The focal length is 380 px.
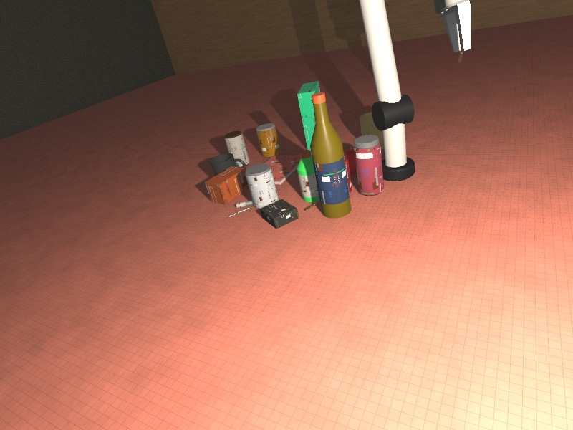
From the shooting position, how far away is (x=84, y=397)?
0.626m

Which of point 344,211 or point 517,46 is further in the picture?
point 517,46

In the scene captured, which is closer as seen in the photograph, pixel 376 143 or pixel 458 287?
pixel 458 287

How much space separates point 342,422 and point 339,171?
1.794 ft

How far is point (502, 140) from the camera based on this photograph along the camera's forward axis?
1.136 metres

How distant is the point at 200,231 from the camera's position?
103.8 centimetres

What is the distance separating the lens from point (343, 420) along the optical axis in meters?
0.504

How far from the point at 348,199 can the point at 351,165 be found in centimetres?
19.1

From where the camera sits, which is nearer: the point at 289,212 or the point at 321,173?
the point at 321,173

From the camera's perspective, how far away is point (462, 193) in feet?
3.049

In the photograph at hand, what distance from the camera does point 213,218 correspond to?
1.088 metres

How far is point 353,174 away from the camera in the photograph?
3.688 feet

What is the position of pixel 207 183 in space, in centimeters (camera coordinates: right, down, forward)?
(-24.1, -9.7, 114.8)

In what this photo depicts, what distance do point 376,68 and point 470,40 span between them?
1.123 feet

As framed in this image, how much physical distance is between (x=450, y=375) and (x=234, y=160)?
0.929 m

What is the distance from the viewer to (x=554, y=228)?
74.6cm

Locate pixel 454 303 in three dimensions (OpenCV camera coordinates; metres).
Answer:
(0.284, 0.149, 0.636)
